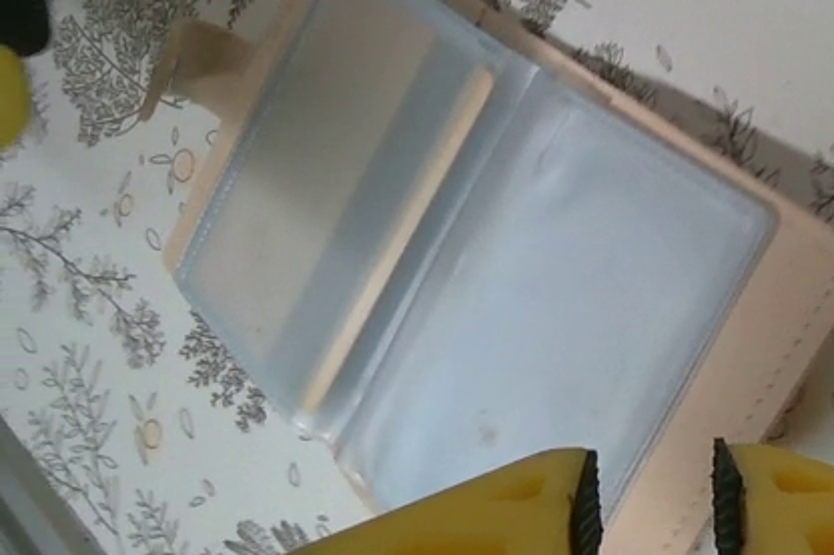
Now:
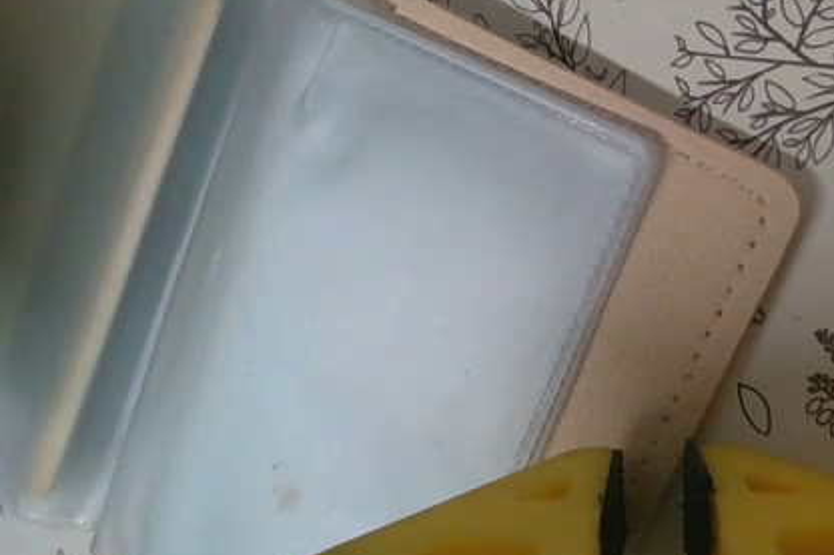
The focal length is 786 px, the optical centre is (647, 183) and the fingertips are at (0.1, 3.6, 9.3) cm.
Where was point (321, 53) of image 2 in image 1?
[557, 127]
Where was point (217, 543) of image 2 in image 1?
[433, 462]
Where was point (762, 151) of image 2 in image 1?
out of view
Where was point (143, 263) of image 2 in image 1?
[406, 259]
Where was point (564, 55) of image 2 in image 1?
[734, 153]
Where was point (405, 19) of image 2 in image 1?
[616, 109]
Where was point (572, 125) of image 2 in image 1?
[718, 196]
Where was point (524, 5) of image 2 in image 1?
[709, 115]
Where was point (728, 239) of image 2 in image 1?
[811, 287]
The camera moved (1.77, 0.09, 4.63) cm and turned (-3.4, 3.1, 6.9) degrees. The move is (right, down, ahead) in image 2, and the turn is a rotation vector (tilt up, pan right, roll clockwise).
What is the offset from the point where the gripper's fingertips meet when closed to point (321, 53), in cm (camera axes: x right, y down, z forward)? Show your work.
Match in image 1: (557, 127)
Lens distortion: small
With the camera's turn undone = (557, 127) rotated by (3.4, -3.1, -6.9) degrees = (504, 93)
Shift in x = 504 - 321 = 183 px
Pixels from centre = 504 - 647 = -143 px
Depth = (focal length * move right - pixels from centre * move ahead) / shift = (786 * 1.77 - (-143) * 4.63) / 183 = (1391.22 - (-662.09)) / 183 = 2053.31 / 183 = 11.2 cm
Right of the camera = (x - centre x) * depth / focal length = (321 - 647) * 11.2 / 786 = -4.6 cm
Down from the camera = (y - centre y) * depth / focal length = (53 - 183) * 11.2 / 786 = -1.9 cm
From the fingertips = (right, down, depth) - fingertips = (-4.6, -1.9, 11.2) - (0.1, 3.6, 9.3) = (-4.7, -5.5, 1.9) cm
Between the fingers? no
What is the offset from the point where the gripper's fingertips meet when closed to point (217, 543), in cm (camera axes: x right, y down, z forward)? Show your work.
Match in image 1: (433, 462)
Lens distortion: small
With the camera's turn undone = (433, 462) rotated by (3.4, -3.1, -6.9) degrees = (424, 440)
Shift in x = 424 - 217 = 207 px
Pixels from centre = 424 - 647 = -223 px
Depth = (focal length * move right - pixels from centre * move ahead) / shift = (786 * 1.77 - (-223) * 4.63) / 207 = (1391.22 - (-1032.49)) / 207 = 2423.71 / 207 = 11.7 cm
Right of the camera = (x - centre x) * depth / focal length = (217 - 647) * 11.7 / 786 = -6.4 cm
Down from the camera = (y - centre y) * depth / focal length = (543 - 183) * 11.7 / 786 = 5.4 cm
From the fingertips = (right, down, depth) - fingertips = (-6.4, 5.4, 11.7) - (0.1, 3.6, 9.3) = (-6.5, 1.8, 2.4) cm
Between the fingers? no
